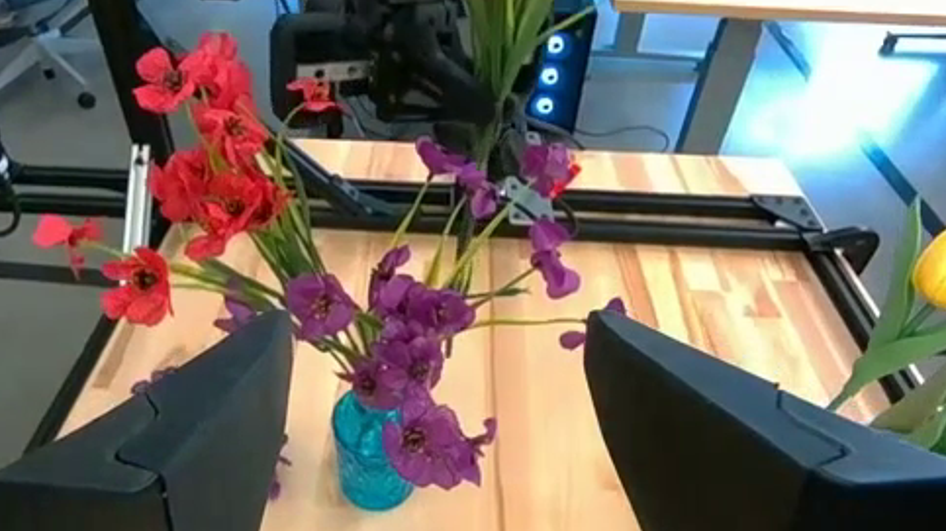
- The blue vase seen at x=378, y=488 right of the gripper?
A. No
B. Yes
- A
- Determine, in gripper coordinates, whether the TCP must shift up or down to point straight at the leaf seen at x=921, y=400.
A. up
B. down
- B
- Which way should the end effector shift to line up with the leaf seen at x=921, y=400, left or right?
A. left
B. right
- B
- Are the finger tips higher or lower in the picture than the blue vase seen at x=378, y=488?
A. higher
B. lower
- A
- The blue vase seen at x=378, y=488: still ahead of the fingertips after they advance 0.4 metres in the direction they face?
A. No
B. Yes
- A
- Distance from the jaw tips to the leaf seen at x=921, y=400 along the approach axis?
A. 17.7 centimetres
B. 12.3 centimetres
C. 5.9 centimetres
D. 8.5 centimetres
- B
